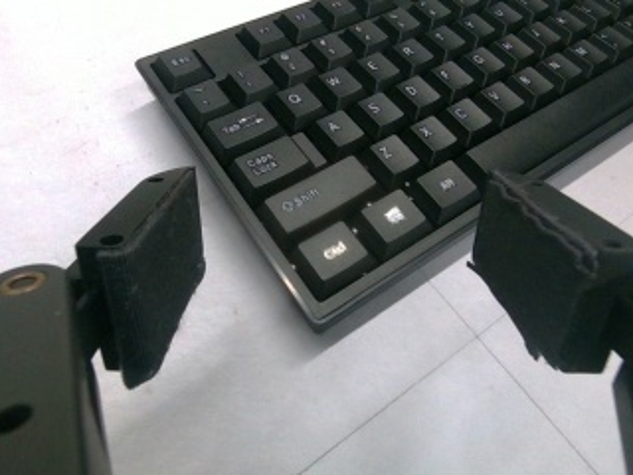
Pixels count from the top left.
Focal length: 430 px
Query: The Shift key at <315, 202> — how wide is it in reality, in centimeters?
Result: 1.7 cm
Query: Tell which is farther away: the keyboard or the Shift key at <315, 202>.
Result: The keyboard
